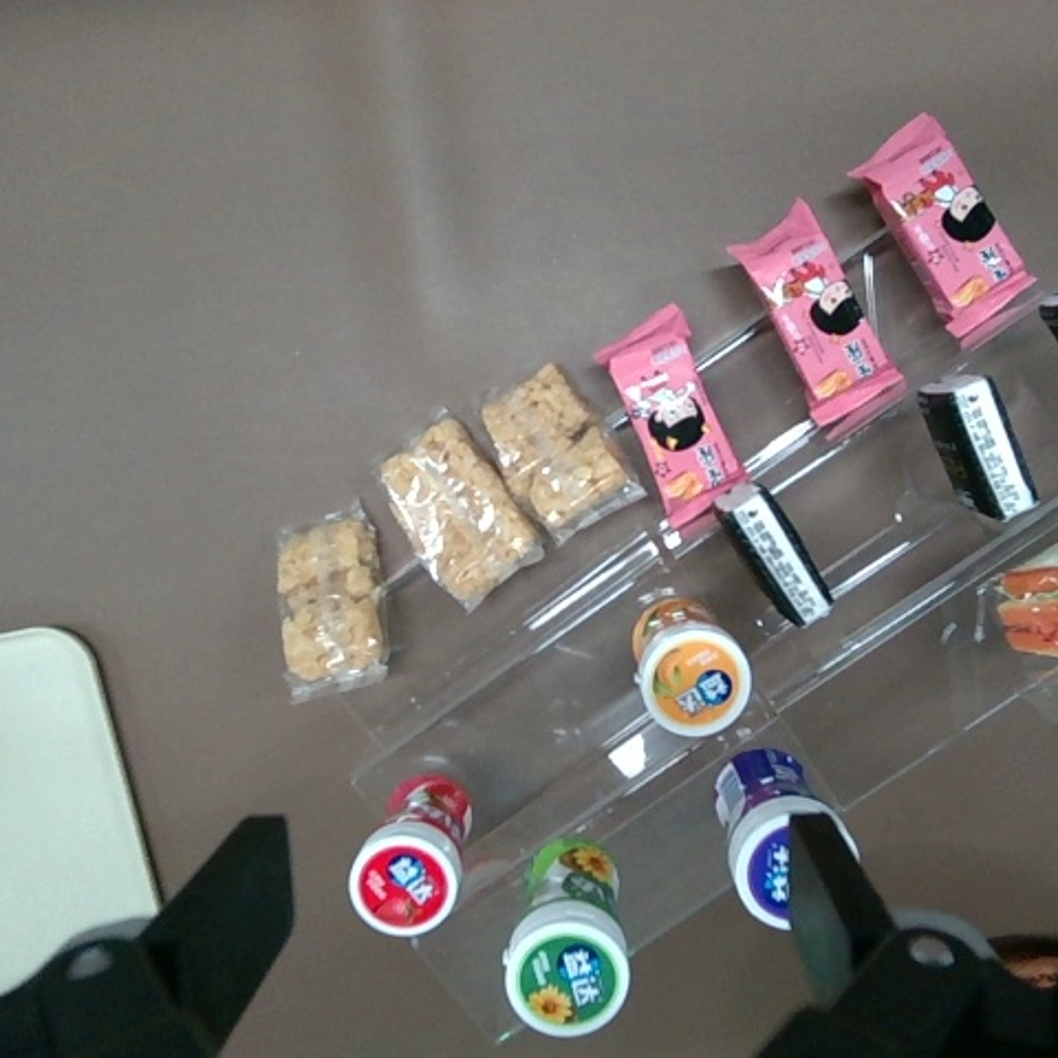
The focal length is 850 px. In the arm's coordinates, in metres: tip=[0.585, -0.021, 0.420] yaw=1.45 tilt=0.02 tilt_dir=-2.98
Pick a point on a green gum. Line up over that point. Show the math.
Green gum: at (571, 953)
Spot straight below the gripper: (594, 542)
Error right in the picture ≈ -0.009 m
Error up in the picture ≈ -0.153 m
Picture right, in the arm's axes = (cos(yaw), sin(yaw)) = (cos(1.45), sin(1.45)) = (0.121, 0.993)
Picture up, in the arm's axes = (-sin(yaw), cos(yaw)) = (-0.993, 0.121)
Move = error right × picture right + error up × picture up = -0.009 × (0.121, 0.993) + (-0.153) × (-0.993, 0.121) = (0.151, -0.027) m
New position = tip + move = (0.585, -0.021) + (0.151, -0.027) = (0.736, -0.048) m
Length of the move = √(0.151² + (-0.027)²) = 0.153 m
Lined up before moving (within 0.02 m)? 0.153 ≥ 0.02, so no
